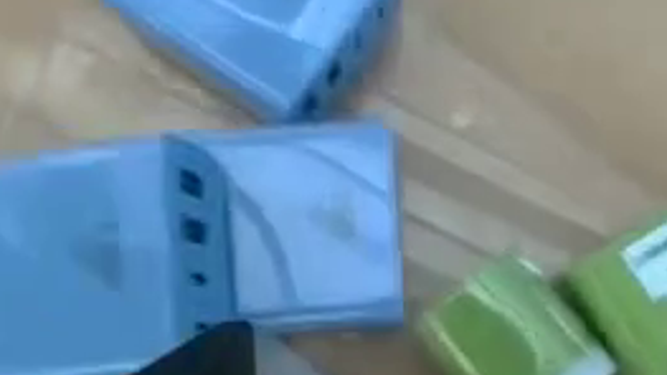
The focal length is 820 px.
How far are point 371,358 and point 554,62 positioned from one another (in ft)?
0.294

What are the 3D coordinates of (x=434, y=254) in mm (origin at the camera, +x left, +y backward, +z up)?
(-26, -206, -17)

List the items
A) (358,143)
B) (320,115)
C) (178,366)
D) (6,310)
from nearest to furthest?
(178,366) → (6,310) → (358,143) → (320,115)

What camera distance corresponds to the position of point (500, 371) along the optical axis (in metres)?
0.166

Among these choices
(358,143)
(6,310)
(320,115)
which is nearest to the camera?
(6,310)

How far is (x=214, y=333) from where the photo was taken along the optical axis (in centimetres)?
10.2

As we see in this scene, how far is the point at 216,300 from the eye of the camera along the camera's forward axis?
166mm

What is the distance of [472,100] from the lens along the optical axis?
213mm

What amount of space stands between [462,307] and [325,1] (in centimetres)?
7.5

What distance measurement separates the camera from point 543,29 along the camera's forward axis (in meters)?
0.214

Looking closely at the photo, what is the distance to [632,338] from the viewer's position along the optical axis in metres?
0.162

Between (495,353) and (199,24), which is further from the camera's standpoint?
(199,24)

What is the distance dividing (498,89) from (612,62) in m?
0.031

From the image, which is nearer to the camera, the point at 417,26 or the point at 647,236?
the point at 647,236

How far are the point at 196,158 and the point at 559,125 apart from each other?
0.095 meters

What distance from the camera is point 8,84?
0.745 ft

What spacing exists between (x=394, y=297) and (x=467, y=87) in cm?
6.7

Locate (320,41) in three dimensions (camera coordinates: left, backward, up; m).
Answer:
(0.002, -0.187, 0.033)

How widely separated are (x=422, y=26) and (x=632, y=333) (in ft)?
0.324

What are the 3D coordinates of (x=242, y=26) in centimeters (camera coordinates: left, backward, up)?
(2.0, -19.0, 3.6)

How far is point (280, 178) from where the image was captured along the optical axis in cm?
17.9

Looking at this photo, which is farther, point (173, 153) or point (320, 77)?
point (320, 77)

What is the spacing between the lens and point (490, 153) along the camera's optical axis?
0.210m
